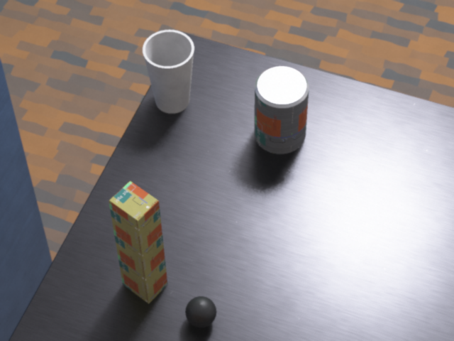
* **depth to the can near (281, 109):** 1.57 metres
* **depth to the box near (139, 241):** 1.39 metres
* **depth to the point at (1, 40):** 3.01 metres
